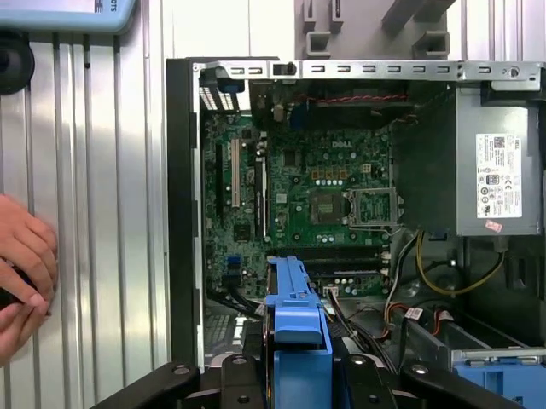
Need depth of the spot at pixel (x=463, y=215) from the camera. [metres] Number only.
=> 0.308
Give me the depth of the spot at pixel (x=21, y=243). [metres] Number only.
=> 0.413
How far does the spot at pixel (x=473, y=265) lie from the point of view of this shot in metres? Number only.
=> 0.443
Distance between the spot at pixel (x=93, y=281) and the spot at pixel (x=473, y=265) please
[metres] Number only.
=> 0.509
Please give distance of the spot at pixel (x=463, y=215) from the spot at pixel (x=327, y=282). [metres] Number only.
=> 0.188
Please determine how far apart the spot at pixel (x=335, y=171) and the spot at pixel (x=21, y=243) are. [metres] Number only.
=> 0.404
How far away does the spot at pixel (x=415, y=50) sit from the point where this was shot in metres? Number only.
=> 0.452
